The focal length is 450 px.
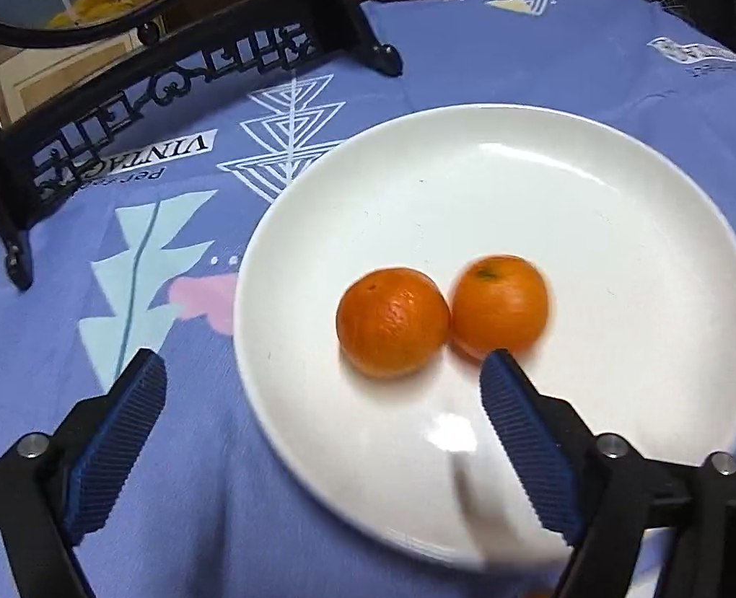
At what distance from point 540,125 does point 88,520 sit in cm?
28.9

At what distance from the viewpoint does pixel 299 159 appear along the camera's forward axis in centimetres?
30.7

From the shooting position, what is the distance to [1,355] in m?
0.232

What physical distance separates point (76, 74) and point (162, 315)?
1.105 meters

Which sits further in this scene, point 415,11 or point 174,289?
point 415,11

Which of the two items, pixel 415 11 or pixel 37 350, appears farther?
pixel 415 11

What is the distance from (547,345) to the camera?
7.60 inches

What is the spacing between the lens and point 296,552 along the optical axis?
0.522 feet

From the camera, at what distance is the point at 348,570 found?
153 millimetres

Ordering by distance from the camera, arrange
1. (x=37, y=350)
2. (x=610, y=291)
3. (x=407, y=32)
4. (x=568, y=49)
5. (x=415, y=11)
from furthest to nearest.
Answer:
(x=415, y=11)
(x=407, y=32)
(x=568, y=49)
(x=37, y=350)
(x=610, y=291)

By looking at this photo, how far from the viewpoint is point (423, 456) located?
171 millimetres

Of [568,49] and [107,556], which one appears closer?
[107,556]

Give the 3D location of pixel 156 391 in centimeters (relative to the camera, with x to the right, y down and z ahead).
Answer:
(-5.4, 2.6, 10.5)

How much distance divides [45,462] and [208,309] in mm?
178

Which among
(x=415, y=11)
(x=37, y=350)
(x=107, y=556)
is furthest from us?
(x=415, y=11)

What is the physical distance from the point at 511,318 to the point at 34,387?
0.270 meters

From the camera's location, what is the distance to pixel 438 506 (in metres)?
0.152

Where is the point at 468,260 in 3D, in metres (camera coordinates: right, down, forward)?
(0.053, -0.019, 0.228)

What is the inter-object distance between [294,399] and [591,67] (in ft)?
1.244

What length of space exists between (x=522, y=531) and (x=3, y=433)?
11.04 inches

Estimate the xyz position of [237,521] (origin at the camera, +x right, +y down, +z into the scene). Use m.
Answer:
(-0.053, 0.098, 0.169)

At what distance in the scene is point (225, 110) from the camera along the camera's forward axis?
1.228 feet

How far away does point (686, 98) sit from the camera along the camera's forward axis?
0.937 ft
